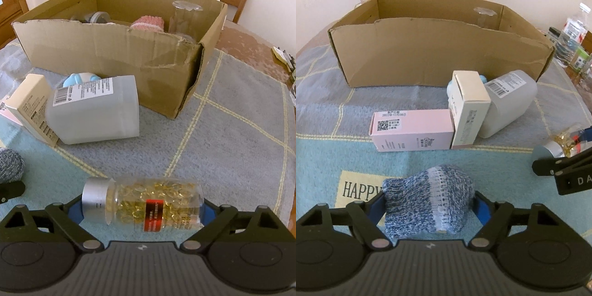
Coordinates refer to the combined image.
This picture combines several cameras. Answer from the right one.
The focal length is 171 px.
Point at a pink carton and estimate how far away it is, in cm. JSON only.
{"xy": [412, 129], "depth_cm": 15.1}
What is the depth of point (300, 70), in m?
0.263
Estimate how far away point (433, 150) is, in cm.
18.2
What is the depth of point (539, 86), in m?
0.252
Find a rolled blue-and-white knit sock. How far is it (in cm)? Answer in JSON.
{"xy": [430, 200], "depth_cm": 12.3}
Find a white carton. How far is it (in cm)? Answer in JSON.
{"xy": [469, 107], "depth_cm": 12.4}
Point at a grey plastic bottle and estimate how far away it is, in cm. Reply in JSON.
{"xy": [508, 102], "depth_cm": 14.8}
